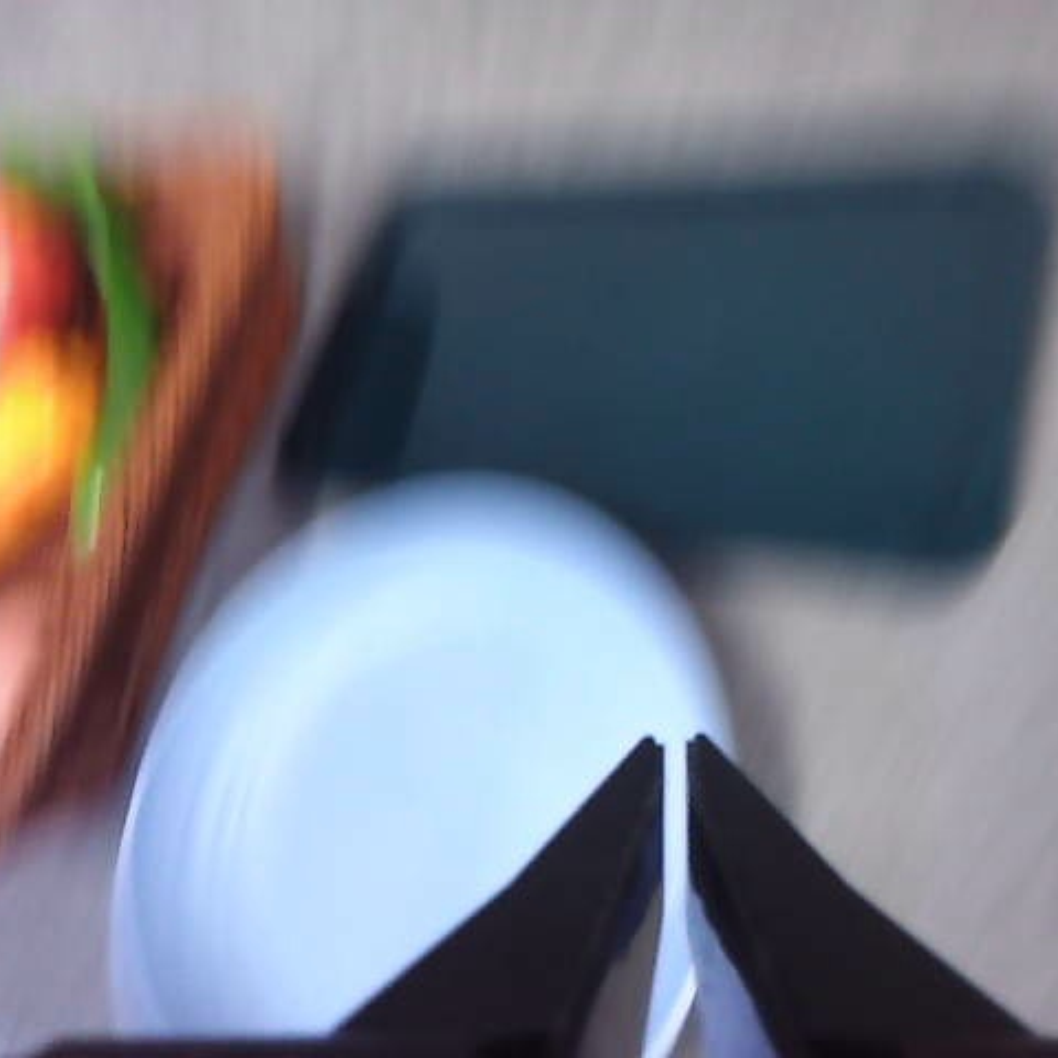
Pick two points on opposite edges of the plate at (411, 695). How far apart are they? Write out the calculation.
Physical size ≈ 19.5 cm
Edges: (112, 923), (643, 551)
Size in pixels = √((643 - 112)² + (923 - 551)²) = 648 px
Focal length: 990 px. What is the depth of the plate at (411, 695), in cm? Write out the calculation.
Distance = focal length · physical size / size in pixels = 990 · 19.5 / 648 = 29.8 cm
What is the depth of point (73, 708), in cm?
31.8
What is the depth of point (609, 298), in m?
0.35
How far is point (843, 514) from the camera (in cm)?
28.9
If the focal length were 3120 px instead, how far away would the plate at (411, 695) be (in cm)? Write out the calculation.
Distance = focal length · physical size / size in pixels = 3120 · 19.5 / 648 = 93.9 cm
